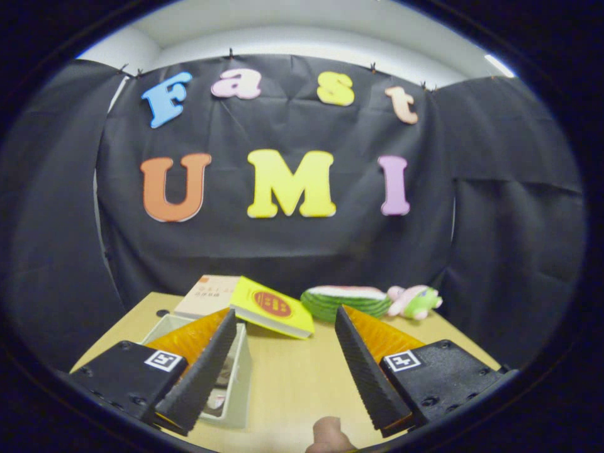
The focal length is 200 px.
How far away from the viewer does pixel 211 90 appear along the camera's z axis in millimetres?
682

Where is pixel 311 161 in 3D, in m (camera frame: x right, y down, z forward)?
(0.044, -0.309, 0.802)

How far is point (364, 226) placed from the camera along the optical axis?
0.844 meters

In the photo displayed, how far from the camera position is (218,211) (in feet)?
2.473

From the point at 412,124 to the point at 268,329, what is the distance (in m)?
1.274

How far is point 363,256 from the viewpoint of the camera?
2.814ft

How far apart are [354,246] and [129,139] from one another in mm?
1251

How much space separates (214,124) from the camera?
2.339 feet

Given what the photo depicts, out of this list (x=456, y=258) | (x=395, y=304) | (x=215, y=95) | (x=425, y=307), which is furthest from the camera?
(x=456, y=258)

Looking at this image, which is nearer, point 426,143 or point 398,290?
point 398,290

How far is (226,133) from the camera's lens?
730 millimetres

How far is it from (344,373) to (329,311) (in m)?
0.230

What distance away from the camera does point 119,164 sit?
24.75 inches

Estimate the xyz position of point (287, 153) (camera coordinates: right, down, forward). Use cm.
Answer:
(-5.6, -34.3, 78.4)

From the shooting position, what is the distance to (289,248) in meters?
0.803

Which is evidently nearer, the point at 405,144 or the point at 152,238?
the point at 152,238

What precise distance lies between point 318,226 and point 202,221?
0.473 metres

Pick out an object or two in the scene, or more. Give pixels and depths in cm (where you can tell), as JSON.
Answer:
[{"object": "yellow book", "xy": [274, 307], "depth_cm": 55.1}, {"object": "small pink-green plush toy", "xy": [415, 301], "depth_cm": 55.9}, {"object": "watermelon-slice plush", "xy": [346, 299], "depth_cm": 54.9}, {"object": "beige book", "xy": [207, 294], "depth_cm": 54.3}, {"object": "pale storage box", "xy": [239, 377]}, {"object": "wooden table", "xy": [292, 377], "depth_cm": 34.9}]
